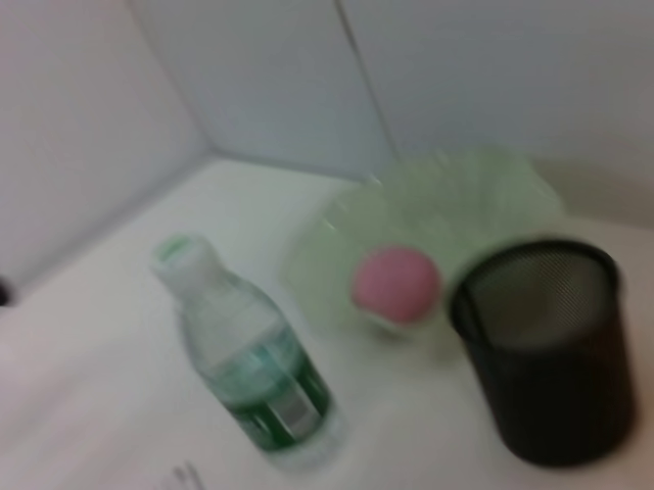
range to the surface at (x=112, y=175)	0.843 metres.
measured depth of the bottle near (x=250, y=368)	0.344 metres.
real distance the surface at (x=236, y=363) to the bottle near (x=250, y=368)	0.008 metres.
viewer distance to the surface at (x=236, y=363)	0.342 metres.
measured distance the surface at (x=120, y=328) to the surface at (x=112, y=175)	0.281 metres.
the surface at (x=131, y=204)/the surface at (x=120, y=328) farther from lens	The surface at (x=131, y=204).
